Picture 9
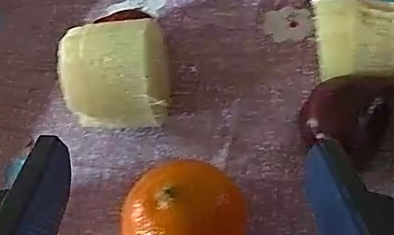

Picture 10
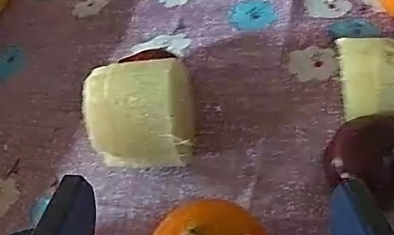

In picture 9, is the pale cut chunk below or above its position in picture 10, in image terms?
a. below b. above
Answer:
b
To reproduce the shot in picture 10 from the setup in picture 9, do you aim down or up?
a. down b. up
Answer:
b
